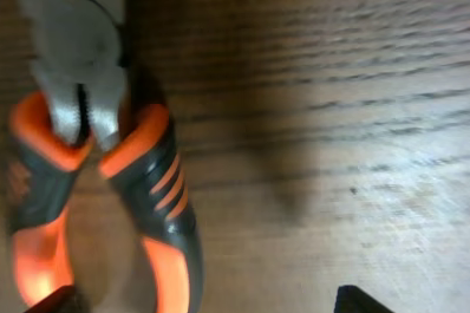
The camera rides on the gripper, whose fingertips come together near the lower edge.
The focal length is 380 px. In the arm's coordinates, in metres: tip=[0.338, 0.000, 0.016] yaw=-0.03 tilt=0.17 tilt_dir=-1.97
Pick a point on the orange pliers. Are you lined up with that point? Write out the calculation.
Orange pliers: at (77, 113)
Where the gripper would land: (205, 273)
Offset right in the image ≈ -0.027 m
Offset up in the image ≈ 0.046 m
Image right, in the arm's axes = (cos(yaw), sin(yaw)) = (cos(-0.03), sin(-0.03)) = (1.000, -0.030)
Image up, in the arm's axes = (-sin(yaw), cos(yaw)) = (0.030, 1.000)
Move = offset right × image right + offset up × image up = -0.027 × (1.000, -0.030) + 0.046 × (0.030, 1.000) = (-0.026, 0.047) m
Goal = tip + move = (0.338, 0.000) + (-0.026, 0.047) = (0.312, 0.047) m
Length of the move = √((-0.026)² + 0.047²) = 0.054 m
Lined up (within 0.02 m)? 0.054 ≥ 0.02, so no
